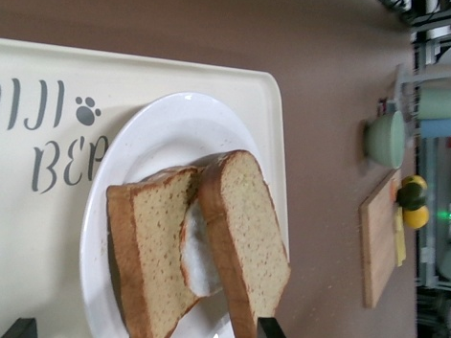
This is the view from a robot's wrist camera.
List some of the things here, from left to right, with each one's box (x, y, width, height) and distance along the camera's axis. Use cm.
1. wooden cutting board: [360, 169, 41, 139]; 81.7 cm
2. green cup: [364, 112, 42, 57]; 74.6 cm
3. green avocado: [396, 182, 30, 29]; 95.0 cm
4. yellow lemon: [401, 174, 26, 16]; 99.5 cm
5. yellow lemon: [402, 206, 27, 24]; 99.7 cm

